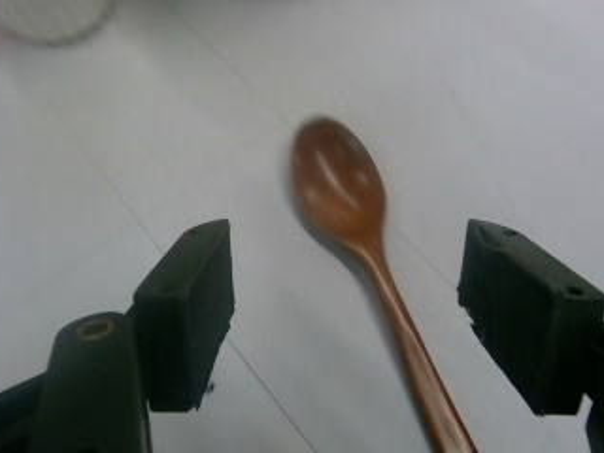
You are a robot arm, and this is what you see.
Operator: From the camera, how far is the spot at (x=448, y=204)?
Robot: Approximately 207 millimeters
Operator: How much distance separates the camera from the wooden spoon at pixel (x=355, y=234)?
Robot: Approximately 193 millimeters
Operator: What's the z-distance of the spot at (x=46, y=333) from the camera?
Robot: Approximately 184 millimeters
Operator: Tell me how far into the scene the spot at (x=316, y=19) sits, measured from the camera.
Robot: Approximately 251 millimeters
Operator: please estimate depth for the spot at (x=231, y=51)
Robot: Approximately 242 millimeters
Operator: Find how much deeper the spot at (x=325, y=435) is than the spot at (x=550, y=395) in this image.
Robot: Approximately 100 millimeters
